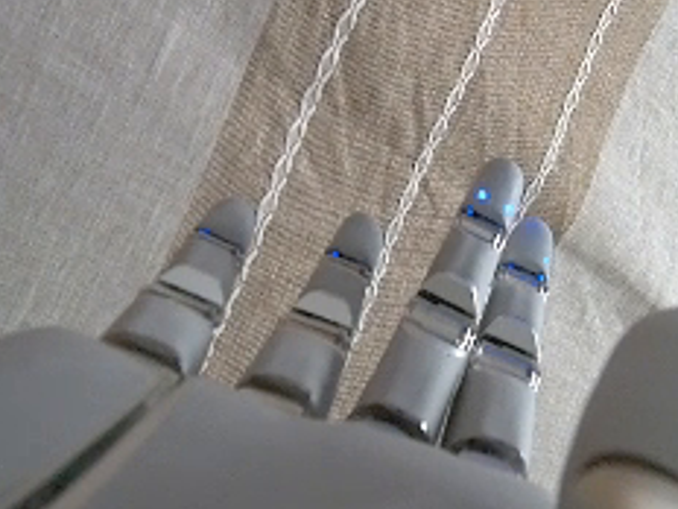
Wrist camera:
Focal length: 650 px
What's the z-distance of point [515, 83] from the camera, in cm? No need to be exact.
Approx. 58 cm
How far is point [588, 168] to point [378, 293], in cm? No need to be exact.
Approx. 24 cm
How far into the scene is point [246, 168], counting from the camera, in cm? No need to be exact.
Approx. 54 cm
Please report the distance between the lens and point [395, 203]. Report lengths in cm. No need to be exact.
Approx. 58 cm
